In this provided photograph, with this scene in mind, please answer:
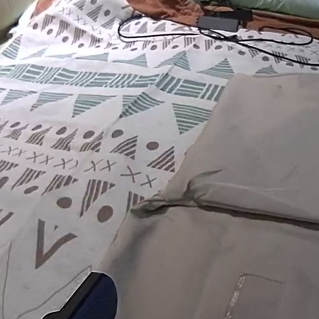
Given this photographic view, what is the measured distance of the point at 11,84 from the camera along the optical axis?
23.33 inches

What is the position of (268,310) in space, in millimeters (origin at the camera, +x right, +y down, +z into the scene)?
(65, 97, 200)

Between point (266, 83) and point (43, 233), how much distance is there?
0.367 metres

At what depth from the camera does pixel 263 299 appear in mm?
206

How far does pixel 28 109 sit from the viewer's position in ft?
1.641

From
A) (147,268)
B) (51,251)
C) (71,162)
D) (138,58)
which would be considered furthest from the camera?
(138,58)

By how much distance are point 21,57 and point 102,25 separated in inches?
7.75

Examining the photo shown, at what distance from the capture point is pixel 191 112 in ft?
1.463

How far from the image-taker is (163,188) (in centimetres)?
30.6

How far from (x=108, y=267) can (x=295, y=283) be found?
131 millimetres

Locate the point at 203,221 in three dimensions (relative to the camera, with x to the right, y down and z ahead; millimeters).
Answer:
(35, 50, 278)

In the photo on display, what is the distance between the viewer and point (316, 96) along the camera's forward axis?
0.441m

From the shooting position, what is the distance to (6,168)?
369 mm

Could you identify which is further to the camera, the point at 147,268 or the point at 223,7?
the point at 223,7

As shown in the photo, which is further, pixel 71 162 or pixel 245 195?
pixel 71 162

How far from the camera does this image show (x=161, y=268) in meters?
0.240

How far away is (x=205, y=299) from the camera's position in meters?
0.214

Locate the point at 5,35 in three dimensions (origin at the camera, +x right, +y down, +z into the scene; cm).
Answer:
(-47.4, -35.2, 90.8)

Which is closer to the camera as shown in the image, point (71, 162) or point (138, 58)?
point (71, 162)

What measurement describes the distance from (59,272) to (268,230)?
0.168 metres

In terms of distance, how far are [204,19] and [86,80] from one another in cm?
33.3

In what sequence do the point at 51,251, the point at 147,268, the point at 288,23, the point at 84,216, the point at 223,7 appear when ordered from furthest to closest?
the point at 223,7 → the point at 288,23 → the point at 84,216 → the point at 51,251 → the point at 147,268

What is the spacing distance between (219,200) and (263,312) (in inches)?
4.32
